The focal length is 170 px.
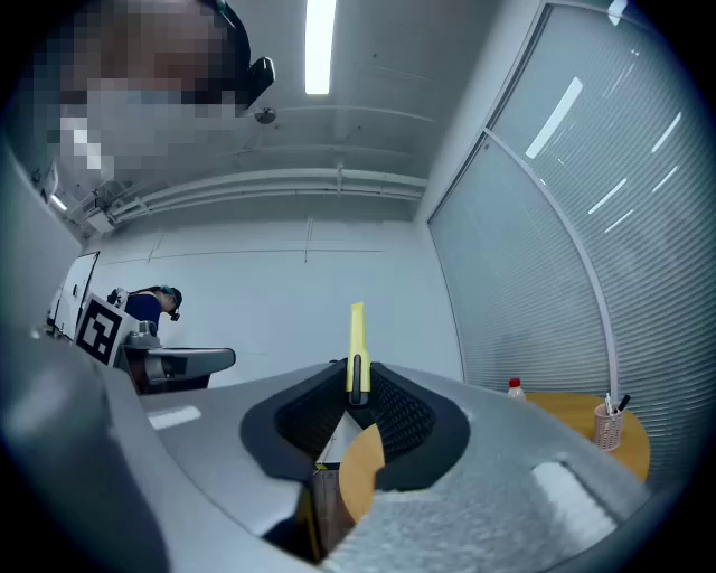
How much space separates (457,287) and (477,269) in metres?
0.26

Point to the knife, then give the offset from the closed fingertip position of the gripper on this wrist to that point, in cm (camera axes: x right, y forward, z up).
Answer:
[356,347], offset (0.4, 2.0, 0.4)

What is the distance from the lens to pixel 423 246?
1.77 metres

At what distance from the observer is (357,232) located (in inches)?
73.45

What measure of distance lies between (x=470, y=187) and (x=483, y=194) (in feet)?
0.53

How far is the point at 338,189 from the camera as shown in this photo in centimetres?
158.7

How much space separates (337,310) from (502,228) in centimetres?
140.5

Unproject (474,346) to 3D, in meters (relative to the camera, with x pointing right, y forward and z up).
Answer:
(0.854, 1.076, -0.462)

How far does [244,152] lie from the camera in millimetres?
1417

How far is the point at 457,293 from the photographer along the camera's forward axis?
1.30 meters

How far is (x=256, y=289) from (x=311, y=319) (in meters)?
0.64

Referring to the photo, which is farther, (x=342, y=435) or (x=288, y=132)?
(x=288, y=132)

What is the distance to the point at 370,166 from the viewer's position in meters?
1.93

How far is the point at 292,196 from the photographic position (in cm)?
199.8

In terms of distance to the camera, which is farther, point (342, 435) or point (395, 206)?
point (395, 206)

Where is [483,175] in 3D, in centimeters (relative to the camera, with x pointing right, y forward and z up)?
(85.4, 89.1, 75.4)

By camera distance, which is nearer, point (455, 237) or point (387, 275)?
point (455, 237)

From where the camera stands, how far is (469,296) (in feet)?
3.79
